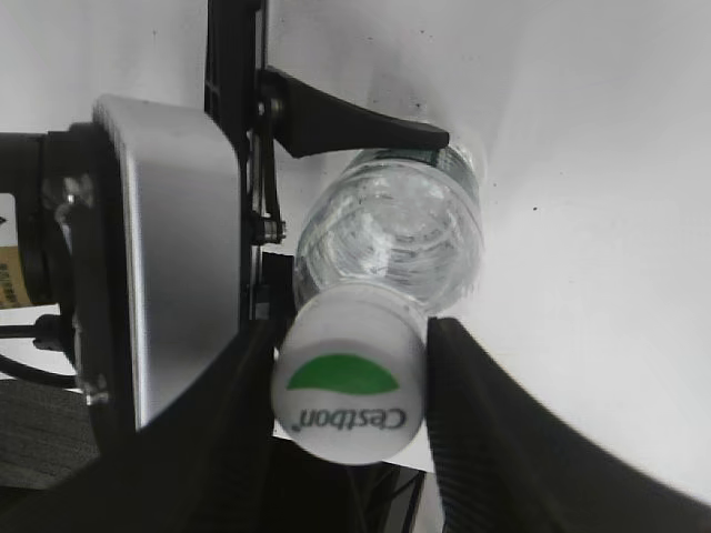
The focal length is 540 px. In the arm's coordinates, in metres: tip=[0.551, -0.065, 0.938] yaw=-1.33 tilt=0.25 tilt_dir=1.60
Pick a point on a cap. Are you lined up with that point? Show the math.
Cap: pixel (348, 384)
Where the gripper would land: (353, 360)
Gap right in the picture ≈ 0.003 m
Gap up in the picture ≈ 0.004 m
Picture right, in the arm's axes = (cos(yaw), sin(yaw)) = (cos(-1.33), sin(-1.33)) = (0.238, -0.971)
Picture up, in the arm's axes = (-sin(yaw), cos(yaw)) = (0.971, 0.238)
Move = gap right * picture right + gap up * picture up = 0.003 * (0.238, -0.971) + 0.004 * (0.971, 0.238) = (0.005, -0.002) m
New position = tip + move = (0.551, -0.065) + (0.005, -0.002) = (0.556, -0.067) m
Distance to move = sqrt(0.005^2 + (-0.002)^2) = 0.005 m
Lined up (within 0.02 m)? 0.005 < 0.02, so yes
